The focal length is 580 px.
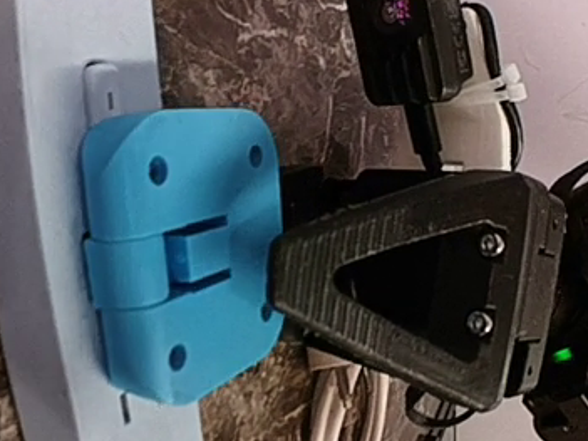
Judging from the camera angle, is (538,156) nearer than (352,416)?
No

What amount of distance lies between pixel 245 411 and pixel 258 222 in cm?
11.5

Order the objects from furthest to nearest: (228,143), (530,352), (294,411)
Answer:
1. (294,411)
2. (530,352)
3. (228,143)

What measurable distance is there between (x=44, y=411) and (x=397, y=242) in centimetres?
9.1

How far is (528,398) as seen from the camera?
24.3 centimetres

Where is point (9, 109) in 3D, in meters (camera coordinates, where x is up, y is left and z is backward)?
(0.024, 0.057, -0.106)

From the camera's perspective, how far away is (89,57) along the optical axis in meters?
0.119

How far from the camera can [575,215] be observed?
0.714ft

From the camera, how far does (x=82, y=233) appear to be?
117 millimetres

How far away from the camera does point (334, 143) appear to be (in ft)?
1.033

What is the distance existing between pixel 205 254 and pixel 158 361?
1.01 inches

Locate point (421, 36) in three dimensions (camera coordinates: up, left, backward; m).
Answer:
(0.061, -0.042, -0.181)

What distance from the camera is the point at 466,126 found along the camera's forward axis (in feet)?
0.657

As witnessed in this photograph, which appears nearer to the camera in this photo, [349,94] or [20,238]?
[20,238]

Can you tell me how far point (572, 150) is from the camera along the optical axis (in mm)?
509

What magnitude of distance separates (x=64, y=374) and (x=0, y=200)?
0.040 metres

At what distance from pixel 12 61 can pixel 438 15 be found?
0.430 ft

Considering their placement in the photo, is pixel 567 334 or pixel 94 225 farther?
pixel 567 334

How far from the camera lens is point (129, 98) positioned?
0.426 ft

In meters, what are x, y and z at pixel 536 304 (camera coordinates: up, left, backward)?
(-0.023, -0.072, -0.158)

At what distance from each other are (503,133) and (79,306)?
0.156m

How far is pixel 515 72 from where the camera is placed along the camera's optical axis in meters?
0.195

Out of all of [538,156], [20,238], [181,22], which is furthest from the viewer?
[538,156]
